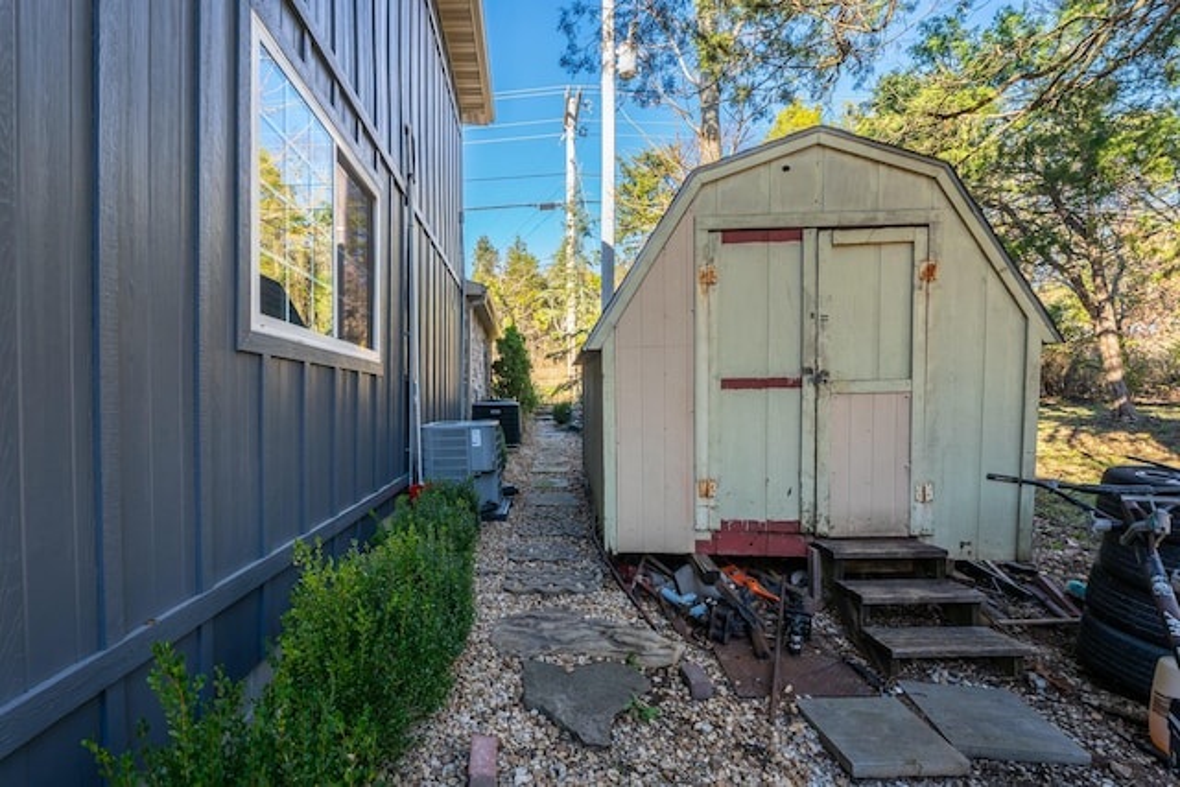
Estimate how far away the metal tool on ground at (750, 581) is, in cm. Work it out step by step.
Edge pixels: (723, 566), (775, 603)
True size: about 40.8 cm
Apparent size = sqrt((775 - 723)^2 + (603 - 566)^2) = 64 px
Focal length: about 520 px
Depth = focal length * true size / apparent size = 520 * 40.8 / 64 = 331.5 cm
